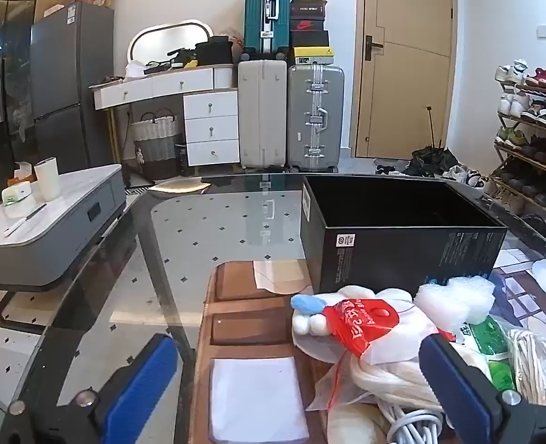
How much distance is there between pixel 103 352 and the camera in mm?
205

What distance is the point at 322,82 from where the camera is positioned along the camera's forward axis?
158.9cm

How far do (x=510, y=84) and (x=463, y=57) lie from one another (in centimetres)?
94.5

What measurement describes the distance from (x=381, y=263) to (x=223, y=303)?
0.132 metres

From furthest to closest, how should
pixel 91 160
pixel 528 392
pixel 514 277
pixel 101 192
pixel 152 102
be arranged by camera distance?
pixel 152 102 → pixel 91 160 → pixel 101 192 → pixel 514 277 → pixel 528 392

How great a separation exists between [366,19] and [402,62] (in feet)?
1.540

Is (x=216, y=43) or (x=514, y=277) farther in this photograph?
(x=216, y=43)

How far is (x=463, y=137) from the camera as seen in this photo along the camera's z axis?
199.9 centimetres

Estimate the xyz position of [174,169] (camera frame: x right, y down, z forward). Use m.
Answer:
(-0.683, -0.375, 1.910)

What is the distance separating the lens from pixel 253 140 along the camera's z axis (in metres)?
1.783

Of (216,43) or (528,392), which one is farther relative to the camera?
(216,43)

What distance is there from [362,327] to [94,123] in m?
2.176

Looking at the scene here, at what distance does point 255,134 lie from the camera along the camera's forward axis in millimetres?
1762

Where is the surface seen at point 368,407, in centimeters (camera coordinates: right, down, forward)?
(5.6, 11.2, 14.2)

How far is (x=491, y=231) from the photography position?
19.7 cm

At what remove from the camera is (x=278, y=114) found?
170.4 centimetres

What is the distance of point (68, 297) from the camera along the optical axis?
241 millimetres

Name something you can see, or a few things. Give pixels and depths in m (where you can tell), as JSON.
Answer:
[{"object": "glass table", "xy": [122, 297]}, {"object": "red-and-white bag", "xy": [362, 320], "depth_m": 0.144}]
